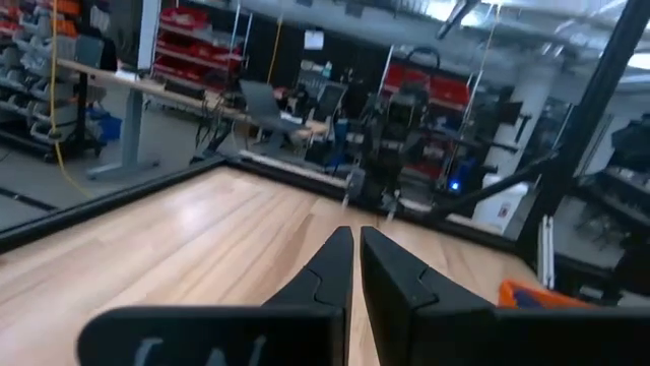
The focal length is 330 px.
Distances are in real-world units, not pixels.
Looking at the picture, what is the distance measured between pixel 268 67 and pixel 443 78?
7.927 ft

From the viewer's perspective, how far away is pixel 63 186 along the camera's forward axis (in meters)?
2.296

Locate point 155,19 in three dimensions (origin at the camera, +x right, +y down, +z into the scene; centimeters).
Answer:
(-237.1, -229.5, 449.4)

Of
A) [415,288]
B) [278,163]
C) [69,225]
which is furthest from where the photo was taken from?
[278,163]

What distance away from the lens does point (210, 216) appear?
1.785 feet

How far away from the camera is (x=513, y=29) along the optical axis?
420.8 centimetres

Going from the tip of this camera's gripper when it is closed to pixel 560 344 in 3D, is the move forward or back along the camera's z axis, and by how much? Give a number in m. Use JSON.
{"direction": "back", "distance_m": 0.074}

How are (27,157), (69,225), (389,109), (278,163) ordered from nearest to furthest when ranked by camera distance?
1. (69,225)
2. (389,109)
3. (278,163)
4. (27,157)

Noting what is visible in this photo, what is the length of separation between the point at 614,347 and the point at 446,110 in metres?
4.632

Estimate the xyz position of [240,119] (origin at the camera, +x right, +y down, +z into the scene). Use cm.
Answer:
(-57.0, -43.4, 214.1)

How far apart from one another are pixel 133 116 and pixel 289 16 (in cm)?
279.1

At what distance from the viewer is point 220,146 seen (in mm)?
1494

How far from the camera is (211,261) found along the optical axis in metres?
0.424

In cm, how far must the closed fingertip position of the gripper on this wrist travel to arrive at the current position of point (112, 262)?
37.4

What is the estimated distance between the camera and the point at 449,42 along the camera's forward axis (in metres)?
4.328

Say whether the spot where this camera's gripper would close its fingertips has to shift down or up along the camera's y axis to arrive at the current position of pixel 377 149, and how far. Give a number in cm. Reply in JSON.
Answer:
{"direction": "up", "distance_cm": 8.6}

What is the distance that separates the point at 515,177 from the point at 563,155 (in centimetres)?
10.5

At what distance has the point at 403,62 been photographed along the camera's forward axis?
14.070 ft

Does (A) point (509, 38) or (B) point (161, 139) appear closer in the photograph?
(B) point (161, 139)

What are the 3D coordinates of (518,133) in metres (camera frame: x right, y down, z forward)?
(2.430, -0.668, 4.158)

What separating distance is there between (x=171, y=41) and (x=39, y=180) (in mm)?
3209

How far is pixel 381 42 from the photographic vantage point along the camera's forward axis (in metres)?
4.469

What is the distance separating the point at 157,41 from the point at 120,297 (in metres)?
5.424

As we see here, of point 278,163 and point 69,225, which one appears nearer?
point 69,225

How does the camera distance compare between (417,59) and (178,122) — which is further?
(178,122)

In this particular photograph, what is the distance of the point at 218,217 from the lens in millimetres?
548

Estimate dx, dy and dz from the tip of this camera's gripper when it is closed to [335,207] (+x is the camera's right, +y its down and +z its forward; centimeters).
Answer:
(0.8, 2.9, 62.6)
